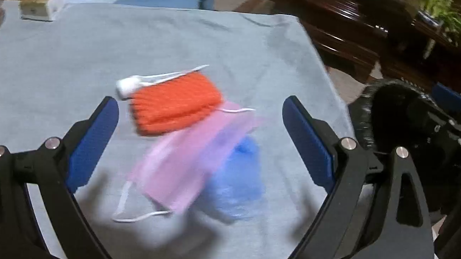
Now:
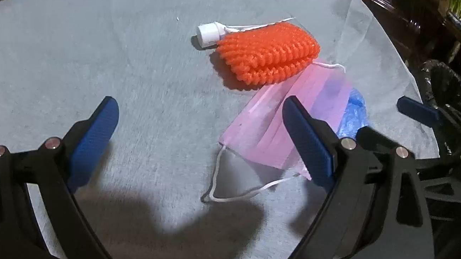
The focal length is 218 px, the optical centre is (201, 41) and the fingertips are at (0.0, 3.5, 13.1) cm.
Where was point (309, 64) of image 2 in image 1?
[214, 110]
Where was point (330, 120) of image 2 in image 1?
[208, 169]
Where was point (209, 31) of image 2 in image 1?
[127, 85]
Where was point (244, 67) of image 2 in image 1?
[144, 120]
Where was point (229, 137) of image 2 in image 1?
[134, 175]
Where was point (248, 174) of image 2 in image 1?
[145, 203]
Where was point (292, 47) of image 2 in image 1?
[189, 100]
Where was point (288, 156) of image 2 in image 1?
[171, 192]
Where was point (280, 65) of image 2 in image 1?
[179, 116]
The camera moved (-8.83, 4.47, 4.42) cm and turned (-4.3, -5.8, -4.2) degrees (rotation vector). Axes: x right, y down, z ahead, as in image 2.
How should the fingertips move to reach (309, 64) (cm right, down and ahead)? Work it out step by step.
In image 1: (214, 110)
Lens distortion: too large to triangulate
Depth by eye ≈ 23.5 cm
Right of the camera ≈ 12.9 cm
Down from the camera ≈ 2.7 cm
From the fingertips = (right, down, depth) - fingertips = (12.9, 2.7, 23.5) - (0.0, 3.5, 13.1) = (12.9, -0.8, 10.4) cm
Would closing now pinch that exact spot? no
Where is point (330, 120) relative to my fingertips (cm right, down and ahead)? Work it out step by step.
In image 1: (208, 169)
Lens distortion: too large to triangulate
Depth by eye ≈ 14.5 cm
Right of the camera ≈ 10.4 cm
Down from the camera ≈ 6.3 cm
From the fingertips = (right, down, depth) - fingertips = (10.4, 6.3, 14.5) - (0.0, 3.5, 13.1) = (10.4, 2.8, 1.4) cm
Would closing now pinch that exact spot? no
